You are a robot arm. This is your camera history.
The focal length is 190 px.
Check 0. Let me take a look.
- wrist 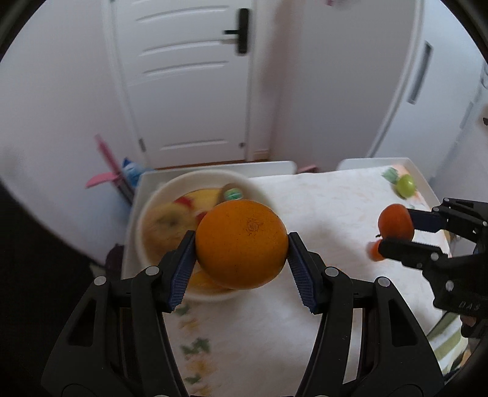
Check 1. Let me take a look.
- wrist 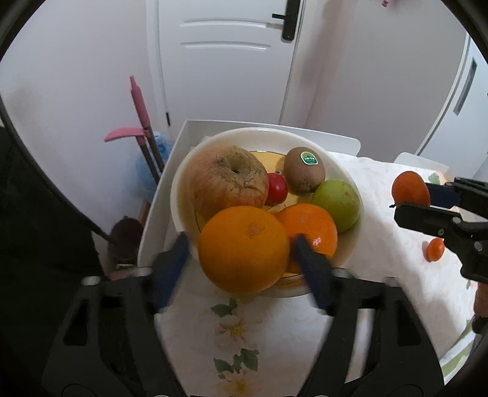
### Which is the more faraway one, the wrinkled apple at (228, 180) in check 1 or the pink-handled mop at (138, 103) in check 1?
pink-handled mop

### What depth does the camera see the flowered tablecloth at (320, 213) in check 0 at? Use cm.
29

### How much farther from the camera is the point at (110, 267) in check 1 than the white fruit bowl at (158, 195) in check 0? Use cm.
29

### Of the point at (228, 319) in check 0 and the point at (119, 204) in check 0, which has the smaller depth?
point at (228, 319) in check 0

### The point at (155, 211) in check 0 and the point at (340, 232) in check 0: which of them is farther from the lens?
point at (340, 232) in check 0

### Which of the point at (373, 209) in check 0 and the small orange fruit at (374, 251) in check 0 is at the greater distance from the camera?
point at (373, 209) in check 0

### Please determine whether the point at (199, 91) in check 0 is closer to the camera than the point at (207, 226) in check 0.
no

